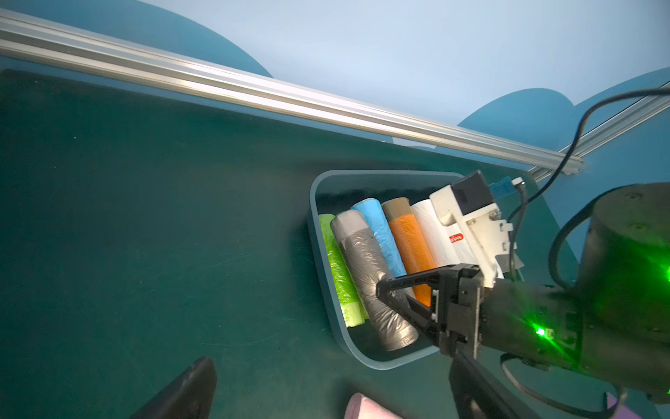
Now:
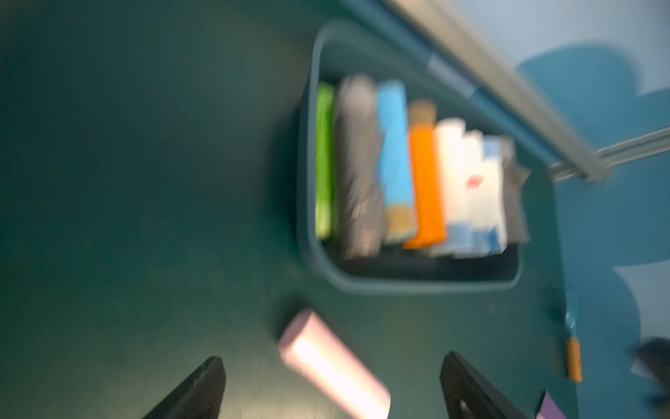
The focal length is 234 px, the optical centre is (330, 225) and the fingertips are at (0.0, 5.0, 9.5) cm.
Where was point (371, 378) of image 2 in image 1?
out of view
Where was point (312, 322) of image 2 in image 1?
[365, 406]
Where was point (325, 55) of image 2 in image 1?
[317, 190]
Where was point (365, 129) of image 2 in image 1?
[362, 242]
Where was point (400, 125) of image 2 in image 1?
[382, 225]
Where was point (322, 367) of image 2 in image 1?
out of view
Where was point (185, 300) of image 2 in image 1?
[264, 413]
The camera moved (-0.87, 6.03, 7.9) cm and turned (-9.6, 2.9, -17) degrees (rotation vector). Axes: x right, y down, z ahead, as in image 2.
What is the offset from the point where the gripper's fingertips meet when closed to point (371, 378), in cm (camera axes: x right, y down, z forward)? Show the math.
Same point in image 1: out of view, so can't triangulate
Estimated depth ≈ 23.9 cm
Right of the camera ≈ 4.2 cm
Down from the camera ≈ 14.5 cm
From the fingertips = (right, down, depth) - fingertips = (4.2, 14.5, 23.9) - (0.0, 5.0, 9.5) = (4.2, 9.5, 14.4) cm
Is that point where the fingertips would close? no
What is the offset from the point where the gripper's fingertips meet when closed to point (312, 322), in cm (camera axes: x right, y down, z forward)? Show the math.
Same point in image 1: (365, 406)
Lens distortion: small, but non-square pixels can throw off triangulation
Estimated depth ≈ 21.6 cm
Right of the camera ≈ -1.6 cm
Down from the camera ≈ 8.3 cm
From the fingertips = (right, down, depth) - fingertips = (-1.6, 8.3, 21.6) - (0.0, 5.0, 9.5) = (-1.6, 3.3, 12.1) cm
Is that point where the fingertips would close? no
